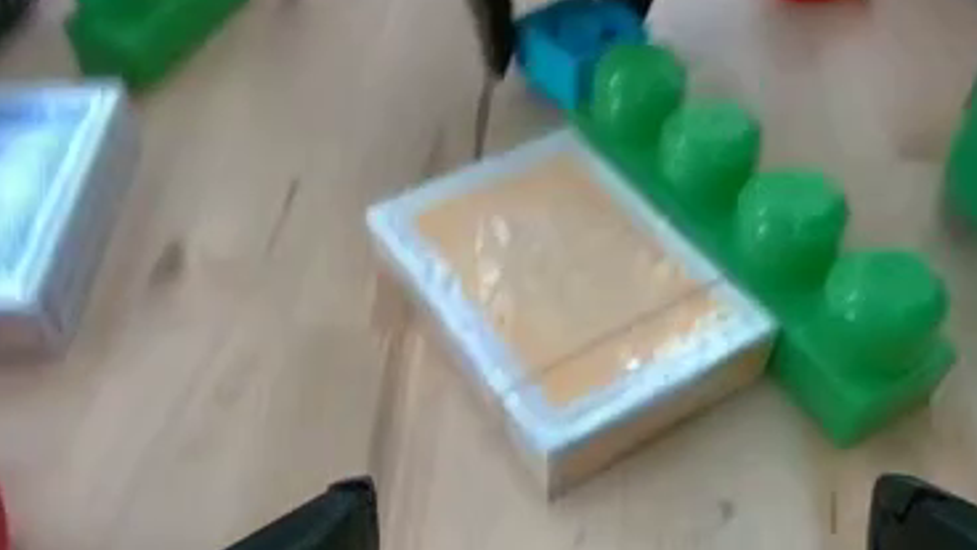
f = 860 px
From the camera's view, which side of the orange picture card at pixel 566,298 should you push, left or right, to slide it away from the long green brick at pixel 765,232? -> right
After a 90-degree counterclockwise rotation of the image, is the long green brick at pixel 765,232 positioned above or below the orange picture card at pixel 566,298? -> above
